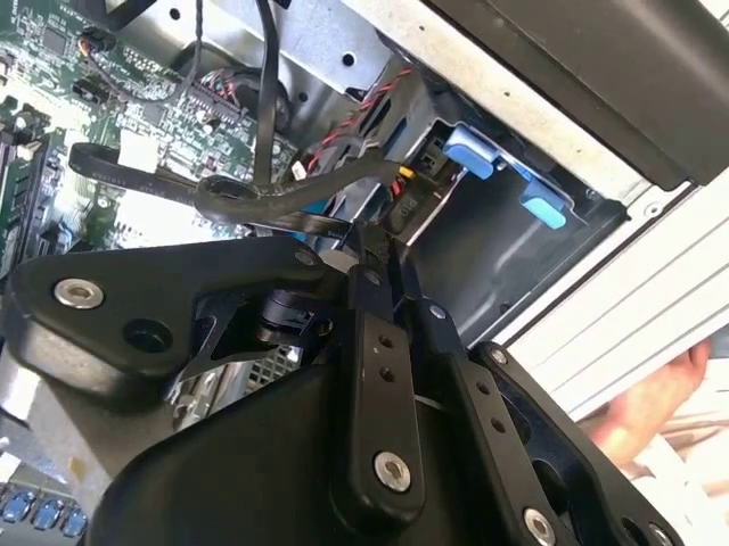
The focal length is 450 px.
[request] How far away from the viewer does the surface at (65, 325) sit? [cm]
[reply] It's roughly 6.3 centimeters from the lens.
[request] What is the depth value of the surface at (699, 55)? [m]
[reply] Roughly 0.113 meters from the viewpoint.
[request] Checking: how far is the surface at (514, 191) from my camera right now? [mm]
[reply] Its depth is about 215 millimeters.
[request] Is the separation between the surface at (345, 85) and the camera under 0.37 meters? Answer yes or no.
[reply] Yes.
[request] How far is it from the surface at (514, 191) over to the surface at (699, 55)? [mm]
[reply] About 104 millimeters apart.
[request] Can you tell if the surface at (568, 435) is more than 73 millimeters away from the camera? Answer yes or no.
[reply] Yes.
